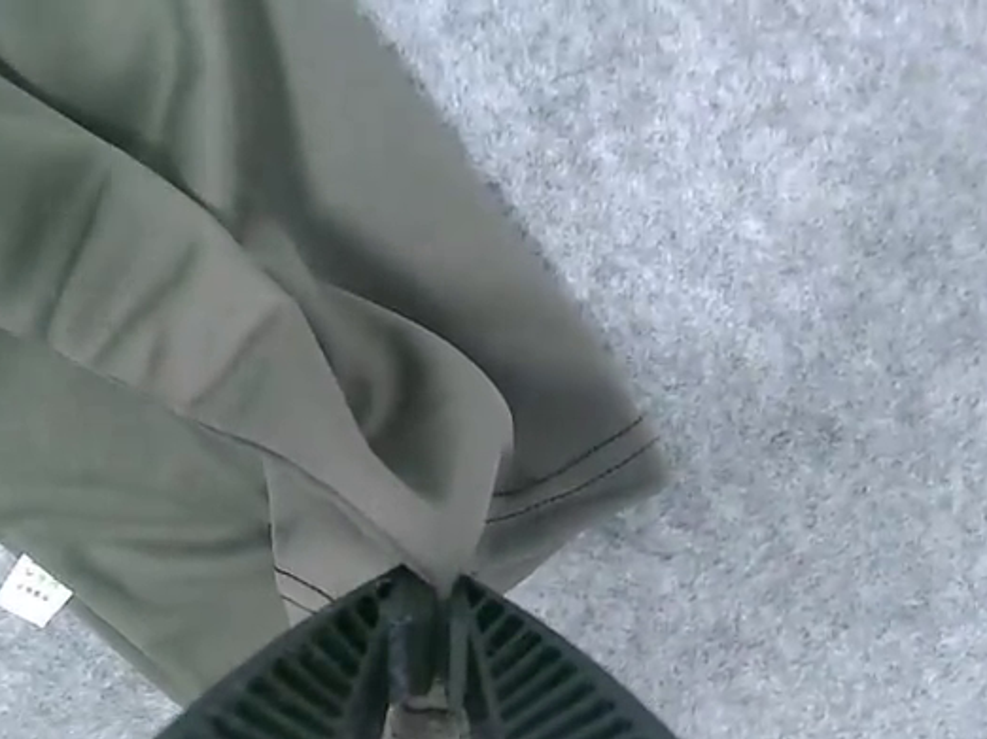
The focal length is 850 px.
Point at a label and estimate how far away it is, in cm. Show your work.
Location: (31, 588)
Edge pixels: (6, 577), (58, 611)
Span in the image = √((58 - 6)² + (611 - 577)²) = 62 px
Physical span ≈ 1.6 cm
Depth = focal length × physical span / span in the image = 850 × 1.6 / 62 = 21.9 cm
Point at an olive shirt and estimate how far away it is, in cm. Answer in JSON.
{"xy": [116, 341], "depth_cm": 19.1}
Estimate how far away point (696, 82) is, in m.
0.22
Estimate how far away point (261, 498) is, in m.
0.21
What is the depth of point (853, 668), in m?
0.28
